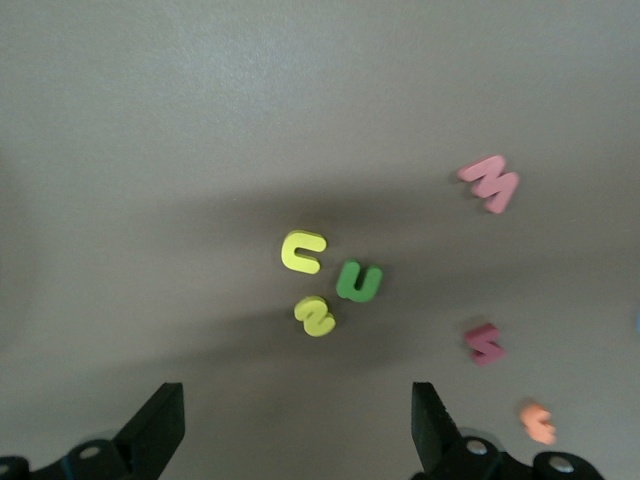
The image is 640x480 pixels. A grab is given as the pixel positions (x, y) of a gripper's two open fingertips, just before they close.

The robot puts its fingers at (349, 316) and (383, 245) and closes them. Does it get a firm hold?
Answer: Yes

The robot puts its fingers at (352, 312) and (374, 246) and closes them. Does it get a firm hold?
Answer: Yes

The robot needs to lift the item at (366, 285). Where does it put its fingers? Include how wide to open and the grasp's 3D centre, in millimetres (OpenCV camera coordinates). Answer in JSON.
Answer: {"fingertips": [[347, 305], [369, 252]], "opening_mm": 37, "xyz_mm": [22, 21, 240]}

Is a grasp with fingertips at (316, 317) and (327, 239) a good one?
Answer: No

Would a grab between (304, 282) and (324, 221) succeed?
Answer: Yes

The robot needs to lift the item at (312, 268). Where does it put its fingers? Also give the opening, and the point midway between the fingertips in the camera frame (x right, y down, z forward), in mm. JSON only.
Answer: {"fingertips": [[298, 283], [307, 215]], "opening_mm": 43, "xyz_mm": [-12, 4, 232]}

